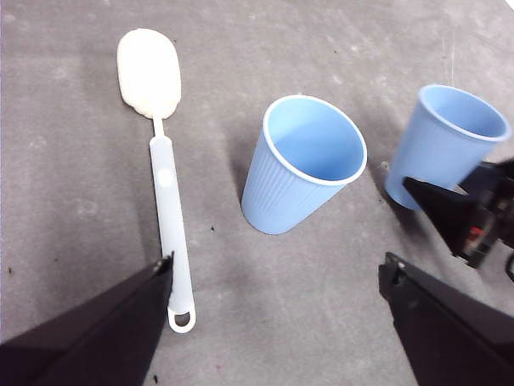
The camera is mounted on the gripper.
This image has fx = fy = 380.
In a straight line, how far is the brush near (164, 184) from the fingertips?
20.9 cm
In a straight line, how far is the held cup near (445, 142) from the fingertips?
24.9 cm
